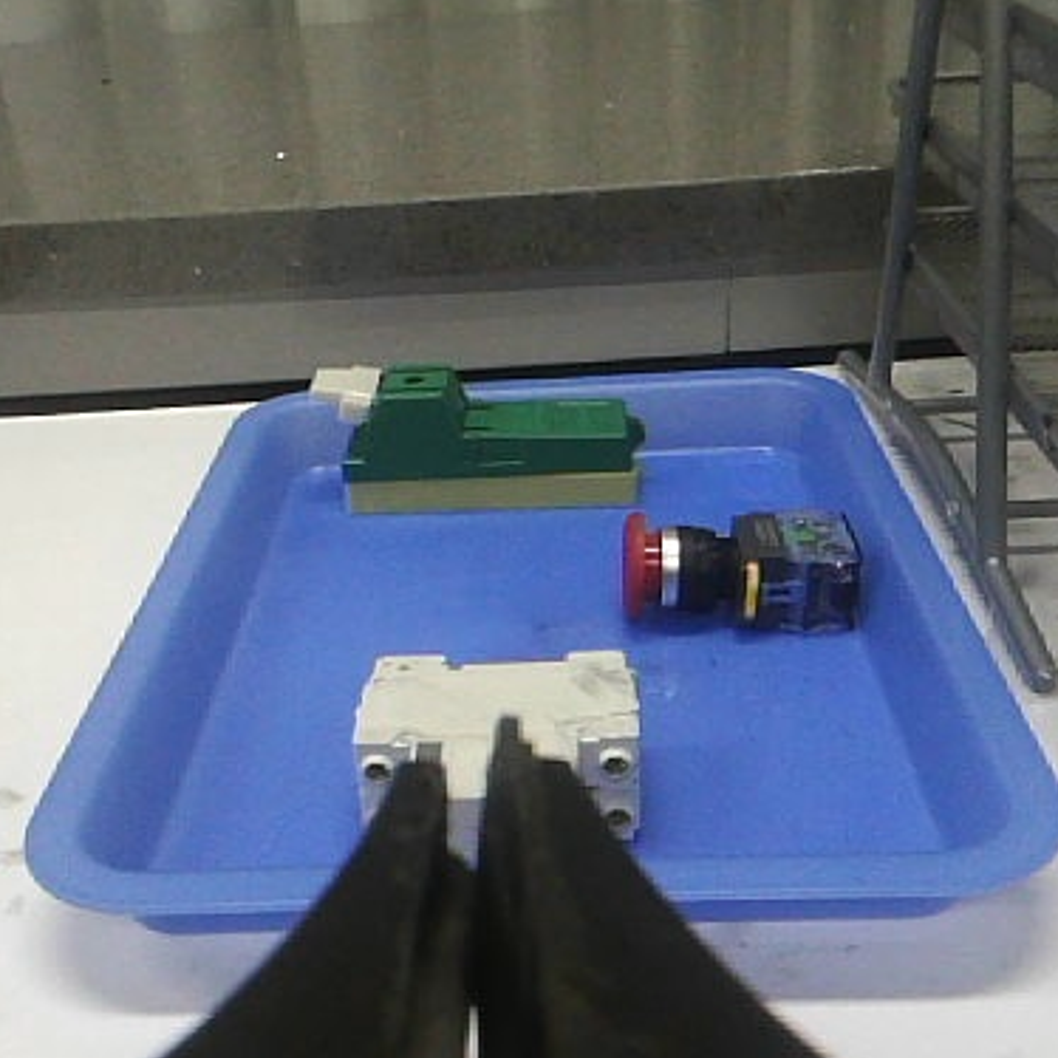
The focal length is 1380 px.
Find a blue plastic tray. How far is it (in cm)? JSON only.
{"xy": [835, 773], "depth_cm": 40.1}
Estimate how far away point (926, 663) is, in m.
0.412
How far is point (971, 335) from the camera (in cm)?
52.4
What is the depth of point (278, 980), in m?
0.084
